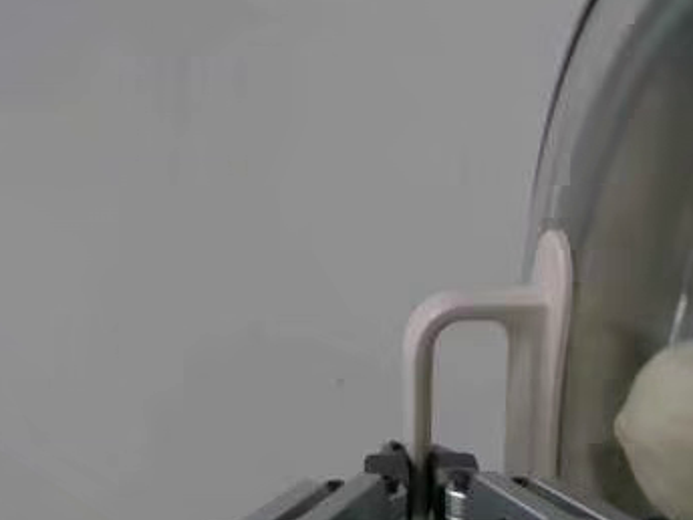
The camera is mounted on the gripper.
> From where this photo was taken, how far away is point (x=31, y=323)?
52.9 cm
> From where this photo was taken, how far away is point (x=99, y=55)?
51.1 cm
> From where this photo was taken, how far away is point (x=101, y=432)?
53.4 cm
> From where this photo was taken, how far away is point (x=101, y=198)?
51.9 cm
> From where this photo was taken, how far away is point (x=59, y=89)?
51.3 cm
